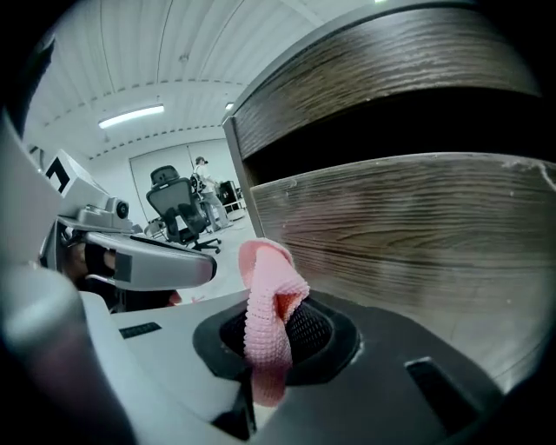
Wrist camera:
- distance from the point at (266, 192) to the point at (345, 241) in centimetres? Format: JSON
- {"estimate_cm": 8.0}
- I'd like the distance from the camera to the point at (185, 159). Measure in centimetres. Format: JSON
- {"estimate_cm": 318.4}
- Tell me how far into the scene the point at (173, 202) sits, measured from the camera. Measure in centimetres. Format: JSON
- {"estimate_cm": 117.2}
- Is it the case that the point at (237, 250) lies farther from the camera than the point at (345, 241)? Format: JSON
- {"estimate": true}
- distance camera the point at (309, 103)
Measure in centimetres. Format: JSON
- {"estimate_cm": 6.4}
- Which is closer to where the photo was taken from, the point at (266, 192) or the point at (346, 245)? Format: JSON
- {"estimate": "point at (346, 245)"}
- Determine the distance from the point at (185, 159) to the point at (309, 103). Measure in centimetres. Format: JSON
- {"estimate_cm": 453.0}
